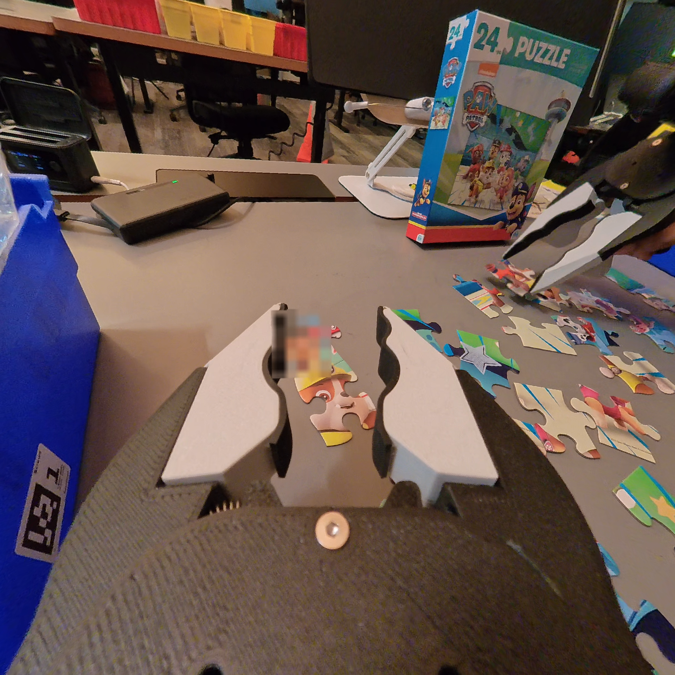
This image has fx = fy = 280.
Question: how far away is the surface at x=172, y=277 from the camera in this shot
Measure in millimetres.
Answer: About 266 mm from the camera.

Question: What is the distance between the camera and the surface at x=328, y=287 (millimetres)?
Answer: Estimated at 295 mm.

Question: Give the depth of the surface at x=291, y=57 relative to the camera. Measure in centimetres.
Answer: That's 129.0 cm.

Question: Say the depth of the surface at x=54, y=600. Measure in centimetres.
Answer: I'd estimate 4.5 cm.

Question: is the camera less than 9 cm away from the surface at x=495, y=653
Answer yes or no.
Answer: Yes

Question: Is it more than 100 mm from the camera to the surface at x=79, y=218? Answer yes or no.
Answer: Yes

